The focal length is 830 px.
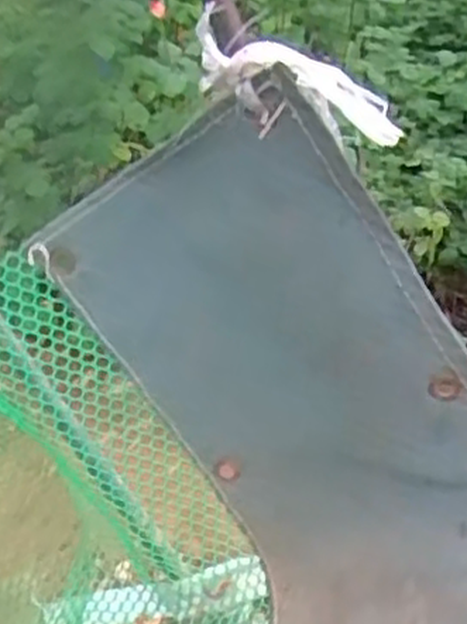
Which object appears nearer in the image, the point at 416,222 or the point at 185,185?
the point at 185,185

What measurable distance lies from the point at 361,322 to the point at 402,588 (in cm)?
27.6

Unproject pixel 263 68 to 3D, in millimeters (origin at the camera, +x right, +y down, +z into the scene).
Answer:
(23, -185, 639)

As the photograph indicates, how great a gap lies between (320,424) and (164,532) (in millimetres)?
255

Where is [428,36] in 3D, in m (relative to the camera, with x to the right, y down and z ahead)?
(0.628, -0.888, 2.653)

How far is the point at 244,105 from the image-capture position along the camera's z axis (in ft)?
2.194

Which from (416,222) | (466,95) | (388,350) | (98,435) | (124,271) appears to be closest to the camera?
(388,350)

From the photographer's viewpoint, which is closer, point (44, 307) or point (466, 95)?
point (44, 307)

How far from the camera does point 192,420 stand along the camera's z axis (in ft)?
2.785

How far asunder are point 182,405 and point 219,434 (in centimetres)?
4.7

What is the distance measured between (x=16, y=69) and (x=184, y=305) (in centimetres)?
123.1

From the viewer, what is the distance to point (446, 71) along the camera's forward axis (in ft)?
6.631

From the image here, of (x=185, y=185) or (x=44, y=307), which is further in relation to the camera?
(x=44, y=307)

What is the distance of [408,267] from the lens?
0.666 m

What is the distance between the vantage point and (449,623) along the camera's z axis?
0.748 metres

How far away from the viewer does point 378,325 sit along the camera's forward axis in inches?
27.79

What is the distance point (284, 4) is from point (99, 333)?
0.990 metres

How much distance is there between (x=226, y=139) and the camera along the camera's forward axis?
2.284ft

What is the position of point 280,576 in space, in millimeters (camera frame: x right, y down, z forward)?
(51, 287, 887)

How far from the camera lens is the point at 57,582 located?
1520mm

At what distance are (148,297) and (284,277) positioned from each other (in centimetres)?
14.5

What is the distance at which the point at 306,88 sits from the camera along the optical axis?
641 mm

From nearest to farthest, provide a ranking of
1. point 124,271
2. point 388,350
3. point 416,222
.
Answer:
point 388,350
point 124,271
point 416,222
